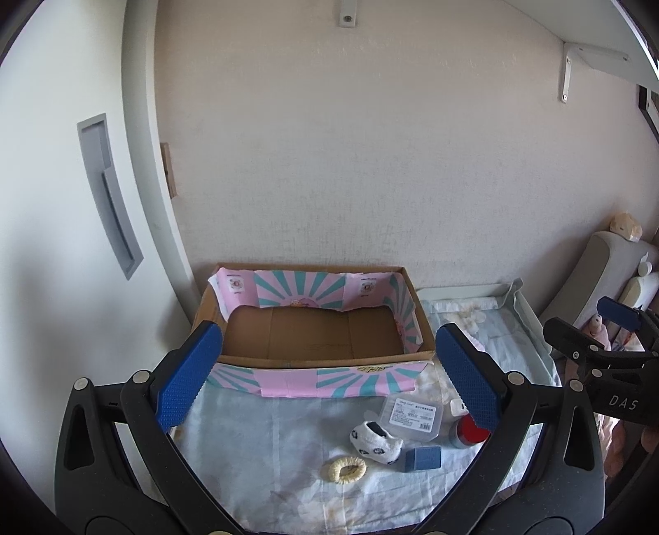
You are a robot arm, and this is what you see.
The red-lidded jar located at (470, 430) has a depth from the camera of twenty-six centimetres.
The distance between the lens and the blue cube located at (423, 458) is twenty-five centimetres.
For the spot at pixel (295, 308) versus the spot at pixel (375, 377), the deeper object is the spot at pixel (295, 308).
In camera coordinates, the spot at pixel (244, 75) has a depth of twenty-three centimetres.
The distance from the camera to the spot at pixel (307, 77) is twenty-three centimetres.
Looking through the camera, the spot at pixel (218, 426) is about twenty-nine centimetres away.
